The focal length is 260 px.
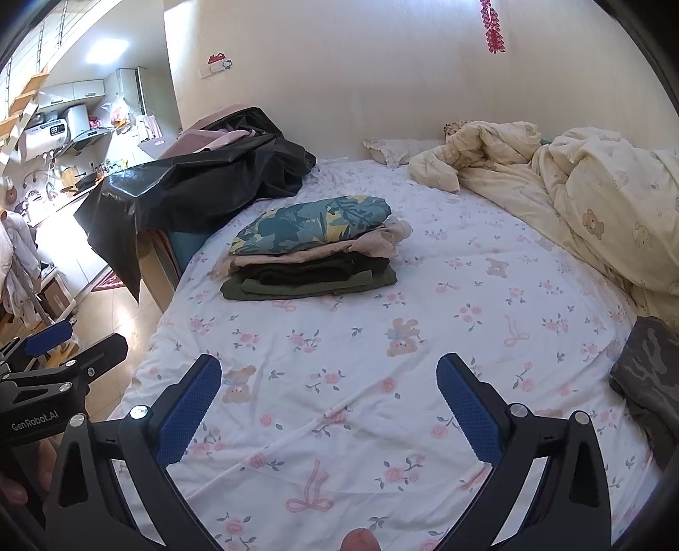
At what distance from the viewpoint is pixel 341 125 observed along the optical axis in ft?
4.380

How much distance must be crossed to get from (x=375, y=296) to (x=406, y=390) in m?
0.184

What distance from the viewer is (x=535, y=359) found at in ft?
0.892

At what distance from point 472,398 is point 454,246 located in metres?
0.520

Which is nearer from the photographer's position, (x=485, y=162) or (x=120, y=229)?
(x=120, y=229)

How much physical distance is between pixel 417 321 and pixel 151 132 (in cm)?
295.2

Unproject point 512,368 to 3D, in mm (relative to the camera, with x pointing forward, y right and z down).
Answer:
(274, 245, 116)

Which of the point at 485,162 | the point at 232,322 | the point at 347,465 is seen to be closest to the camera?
the point at 347,465

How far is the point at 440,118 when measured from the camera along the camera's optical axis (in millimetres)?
1248

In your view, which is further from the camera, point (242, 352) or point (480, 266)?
point (480, 266)

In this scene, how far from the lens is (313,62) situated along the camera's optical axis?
3.586 feet

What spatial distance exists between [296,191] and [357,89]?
2.690ft

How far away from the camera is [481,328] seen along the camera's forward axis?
0.341 meters

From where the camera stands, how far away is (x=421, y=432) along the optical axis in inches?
9.53

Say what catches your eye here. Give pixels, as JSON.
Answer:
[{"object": "grey camouflage garment", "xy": [649, 377]}]

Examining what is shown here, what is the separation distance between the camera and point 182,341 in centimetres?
38.9

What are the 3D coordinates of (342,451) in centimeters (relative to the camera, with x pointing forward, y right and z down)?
(23.7, 1.3, 18.1)

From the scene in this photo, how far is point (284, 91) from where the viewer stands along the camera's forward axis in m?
1.194
